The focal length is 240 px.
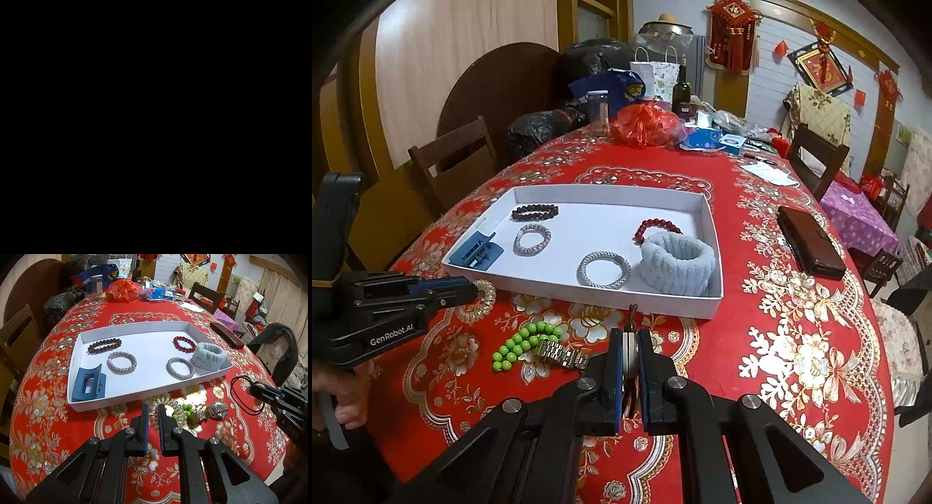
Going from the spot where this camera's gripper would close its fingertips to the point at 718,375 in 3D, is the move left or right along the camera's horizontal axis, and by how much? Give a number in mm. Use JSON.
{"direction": "right", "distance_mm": 81}

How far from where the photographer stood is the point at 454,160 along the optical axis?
27.99 inches

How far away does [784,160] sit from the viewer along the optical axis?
0.662 m

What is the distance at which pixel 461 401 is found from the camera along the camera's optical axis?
0.162 m

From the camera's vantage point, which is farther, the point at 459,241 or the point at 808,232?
the point at 808,232

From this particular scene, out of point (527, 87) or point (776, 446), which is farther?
point (527, 87)

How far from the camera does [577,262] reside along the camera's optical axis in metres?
0.285

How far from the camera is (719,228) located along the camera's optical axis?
1.099 ft

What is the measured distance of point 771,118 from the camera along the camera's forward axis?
72.84 inches

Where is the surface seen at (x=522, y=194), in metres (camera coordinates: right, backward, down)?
(-0.186, -0.393, -0.148)

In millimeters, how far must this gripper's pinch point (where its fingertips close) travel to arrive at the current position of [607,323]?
100

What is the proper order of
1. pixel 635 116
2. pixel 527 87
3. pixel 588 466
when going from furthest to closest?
pixel 527 87 → pixel 635 116 → pixel 588 466

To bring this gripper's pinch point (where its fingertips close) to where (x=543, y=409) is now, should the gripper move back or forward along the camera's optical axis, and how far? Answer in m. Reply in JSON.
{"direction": "back", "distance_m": 0.062}

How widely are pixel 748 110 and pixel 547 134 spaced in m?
2.341

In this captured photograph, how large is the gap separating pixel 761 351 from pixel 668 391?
17.4 cm

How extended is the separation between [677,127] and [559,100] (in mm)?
1035

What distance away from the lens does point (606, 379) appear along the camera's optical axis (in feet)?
0.262

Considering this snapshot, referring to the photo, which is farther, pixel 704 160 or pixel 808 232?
pixel 704 160

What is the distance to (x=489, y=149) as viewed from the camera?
2.680ft

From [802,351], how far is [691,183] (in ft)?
1.228

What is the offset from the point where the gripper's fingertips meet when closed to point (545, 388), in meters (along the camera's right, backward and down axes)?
(-0.068, -0.051, 0.059)

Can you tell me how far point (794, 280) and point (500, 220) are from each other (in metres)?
0.463

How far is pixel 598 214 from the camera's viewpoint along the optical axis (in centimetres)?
36.0

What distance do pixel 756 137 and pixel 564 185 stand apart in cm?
94.8

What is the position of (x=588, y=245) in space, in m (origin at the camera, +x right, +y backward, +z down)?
(-0.046, -0.307, -0.040)

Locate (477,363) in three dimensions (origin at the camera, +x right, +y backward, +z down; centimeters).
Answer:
(-14.5, -19.2, 8.7)

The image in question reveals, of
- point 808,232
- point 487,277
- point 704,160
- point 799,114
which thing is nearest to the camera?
point 487,277
